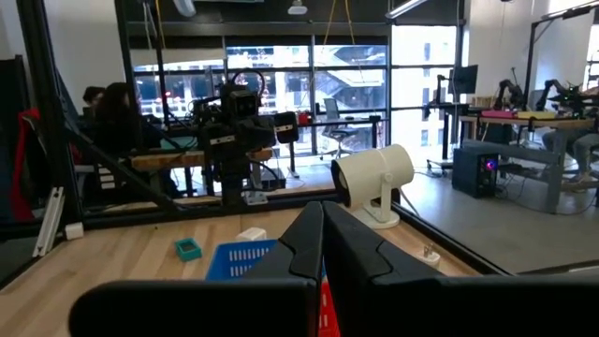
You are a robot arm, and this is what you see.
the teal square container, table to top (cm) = 1.5
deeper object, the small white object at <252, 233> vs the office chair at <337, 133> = office chair
